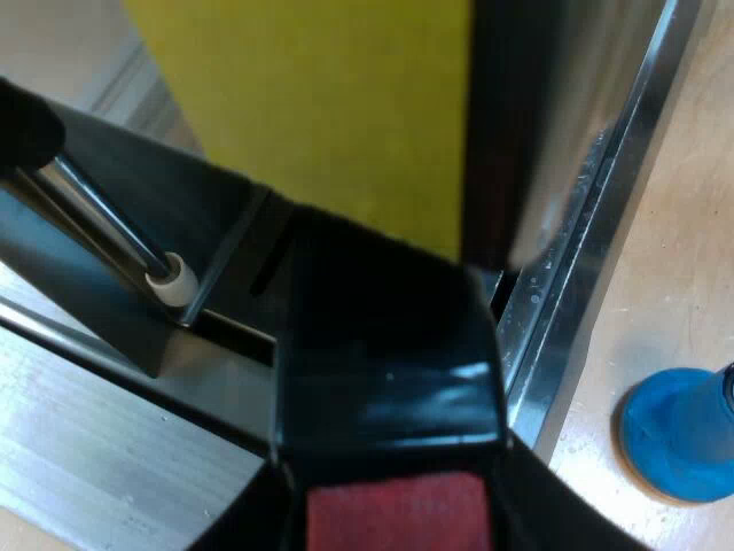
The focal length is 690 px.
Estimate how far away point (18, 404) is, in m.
0.25
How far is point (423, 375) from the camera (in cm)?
8.5
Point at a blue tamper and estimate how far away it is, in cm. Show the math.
Location: (682, 429)
Endpoints: (672, 369), (672, 499)
Span in the image = 499 − 369 = 130 px
Real span ≈ 5.0 cm
Depth = focal length × real span / span in the image = 690 × 5.0 / 130 = 26.5 cm
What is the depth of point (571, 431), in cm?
28.1
